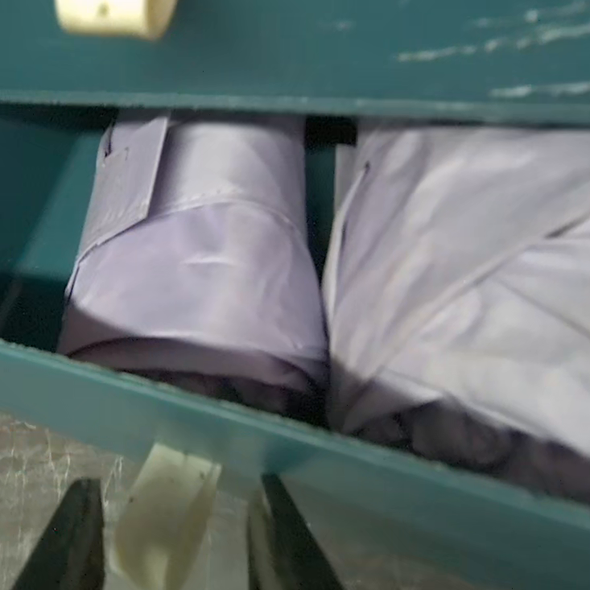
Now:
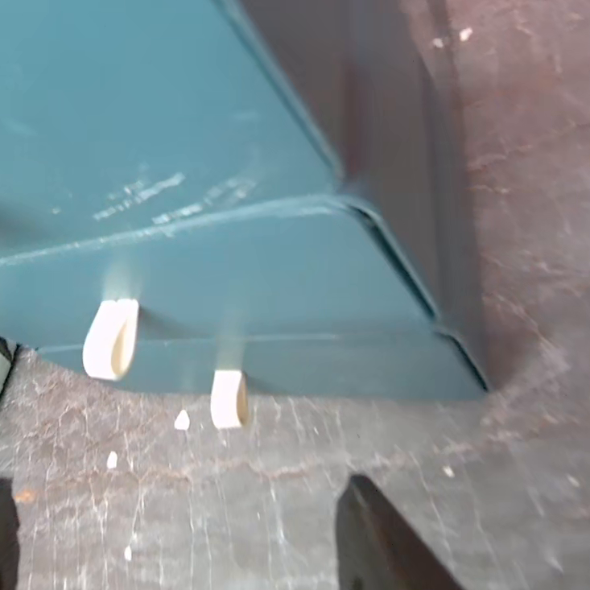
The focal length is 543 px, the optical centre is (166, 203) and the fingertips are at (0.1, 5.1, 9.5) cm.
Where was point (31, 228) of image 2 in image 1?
[263, 43]
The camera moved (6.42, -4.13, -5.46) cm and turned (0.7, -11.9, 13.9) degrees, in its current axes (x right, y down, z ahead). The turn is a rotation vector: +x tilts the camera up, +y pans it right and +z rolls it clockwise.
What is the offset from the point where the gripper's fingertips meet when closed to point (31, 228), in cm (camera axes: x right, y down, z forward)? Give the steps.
Same point in image 1: (263, 43)
Lens distortion: small
Corrected for the turn = (263, 43) rotated by (-0.7, 11.9, -13.9) degrees = (340, 8)
Disparity in x = 340 - 31 = 309 px
Pixels from centre = 340 - 166 = 174 px
Depth = (focal length * move right - pixels from centre * move ahead) / disparity = (543 * 6.42 - 174 * (-5.46)) / 309 = (3486.06 - (-950.04)) / 309 = 4436.1 / 309 = 14.4 cm
Right of the camera = (x - centre x) * depth / focal length = (31 - 166) * 14.4 / 543 = -3.6 cm
Down from the camera = (y - centre y) * depth / focal length = (228 - 203) * 14.4 / 543 = 0.7 cm
From the fingertips = (right, down, depth) - fingertips = (-3.6, 0.7, 14.4) - (0.1, 5.1, 9.5) = (-3.7, -4.4, 4.9) cm
Between the fingers? no
